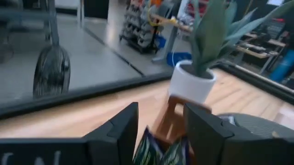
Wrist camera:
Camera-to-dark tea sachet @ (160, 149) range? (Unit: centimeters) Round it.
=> 15 cm
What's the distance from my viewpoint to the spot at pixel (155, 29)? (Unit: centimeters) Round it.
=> 290 cm
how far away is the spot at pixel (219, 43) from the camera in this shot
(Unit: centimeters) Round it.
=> 26 cm
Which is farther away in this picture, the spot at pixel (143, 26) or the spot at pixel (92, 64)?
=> the spot at pixel (143, 26)
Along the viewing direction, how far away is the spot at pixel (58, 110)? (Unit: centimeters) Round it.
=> 24 cm
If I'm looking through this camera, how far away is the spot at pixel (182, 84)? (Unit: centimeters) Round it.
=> 32 cm
